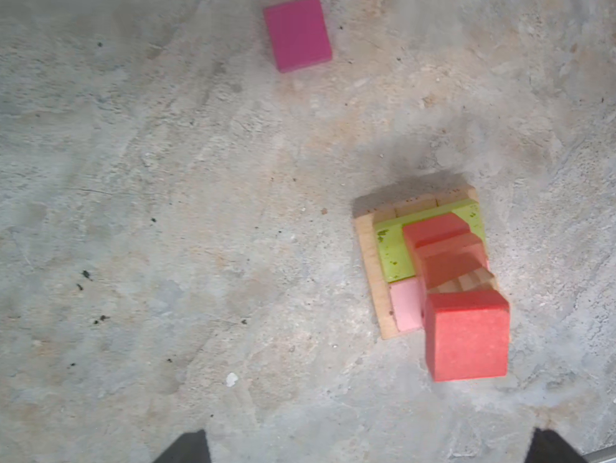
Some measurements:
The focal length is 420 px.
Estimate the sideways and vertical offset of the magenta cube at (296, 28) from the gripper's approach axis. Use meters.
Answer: It's 0.035 m left and 0.071 m up.
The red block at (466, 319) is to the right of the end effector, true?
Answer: yes
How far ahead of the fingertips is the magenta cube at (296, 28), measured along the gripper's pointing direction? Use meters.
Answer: I'd say 0.175 m.
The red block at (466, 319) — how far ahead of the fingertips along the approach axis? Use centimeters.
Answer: Around 6.5 cm to go.
